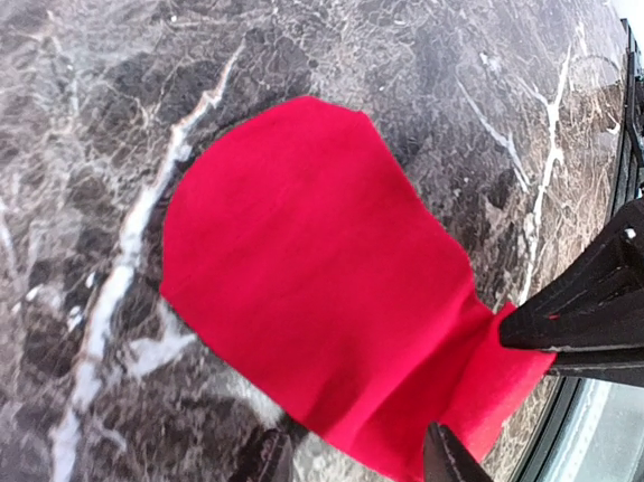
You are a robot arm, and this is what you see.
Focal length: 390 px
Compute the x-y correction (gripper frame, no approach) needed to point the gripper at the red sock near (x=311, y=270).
It's 1.3 centimeters to the left and 3.3 centimeters up.

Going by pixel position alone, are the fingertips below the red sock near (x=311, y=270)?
Yes.

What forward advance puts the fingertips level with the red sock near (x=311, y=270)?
I'd say 3.3 centimeters.

